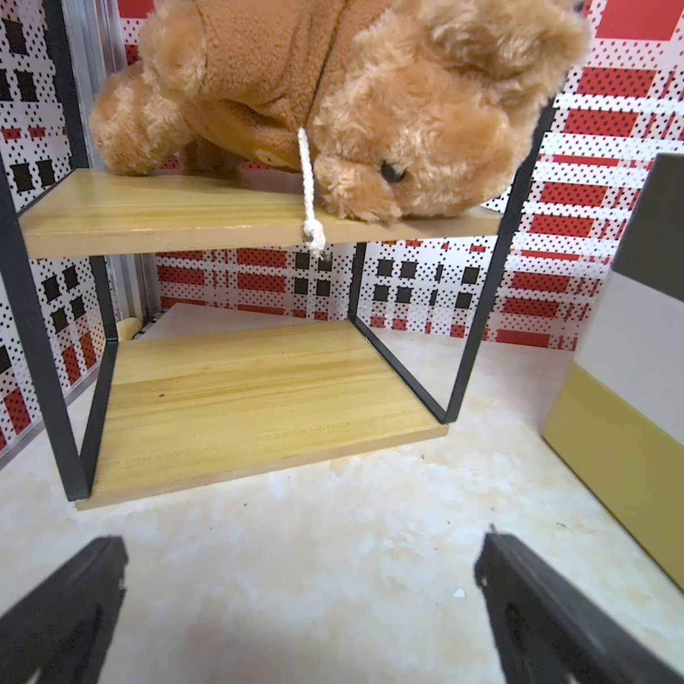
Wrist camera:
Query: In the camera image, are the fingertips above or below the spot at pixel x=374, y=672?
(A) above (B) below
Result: (A)
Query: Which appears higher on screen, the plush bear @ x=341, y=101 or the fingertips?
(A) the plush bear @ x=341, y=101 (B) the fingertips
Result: (A)
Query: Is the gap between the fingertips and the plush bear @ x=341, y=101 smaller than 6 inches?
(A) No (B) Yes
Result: (A)
